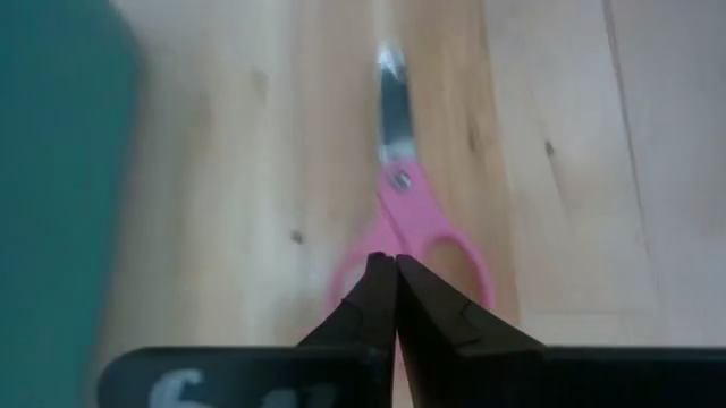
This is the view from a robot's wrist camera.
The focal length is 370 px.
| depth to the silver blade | 0.133 m |
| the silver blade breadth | 0.010 m |
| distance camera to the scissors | 0.128 m |
